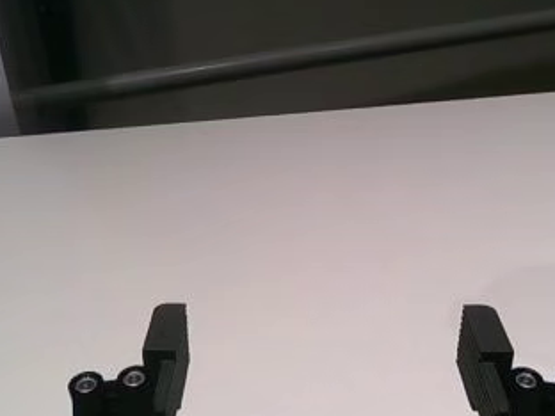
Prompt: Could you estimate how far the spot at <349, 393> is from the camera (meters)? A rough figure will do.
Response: Looks like 0.26 m.

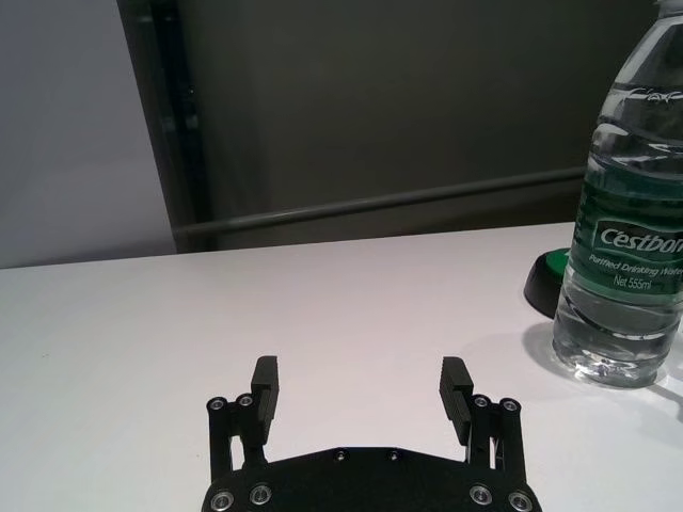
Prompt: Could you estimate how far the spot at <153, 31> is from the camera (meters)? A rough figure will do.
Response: Looks like 0.67 m.

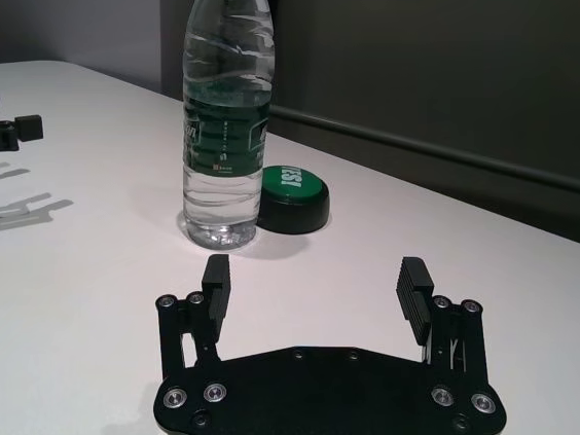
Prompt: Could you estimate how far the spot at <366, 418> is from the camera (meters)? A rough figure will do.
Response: Looks like 0.10 m.

